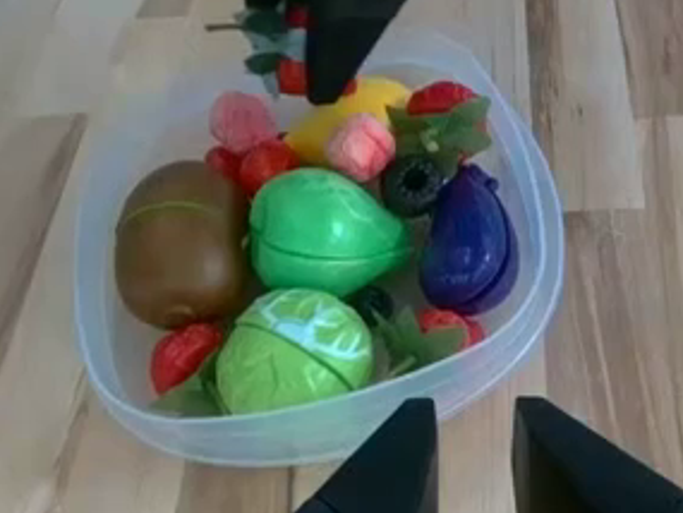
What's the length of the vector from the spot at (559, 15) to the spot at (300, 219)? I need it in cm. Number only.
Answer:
19
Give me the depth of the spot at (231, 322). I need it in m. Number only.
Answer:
0.30
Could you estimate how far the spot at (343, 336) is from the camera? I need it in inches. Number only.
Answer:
10
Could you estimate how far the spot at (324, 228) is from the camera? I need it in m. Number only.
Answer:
0.27
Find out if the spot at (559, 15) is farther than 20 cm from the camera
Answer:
yes
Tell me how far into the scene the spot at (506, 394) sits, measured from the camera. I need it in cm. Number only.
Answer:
28
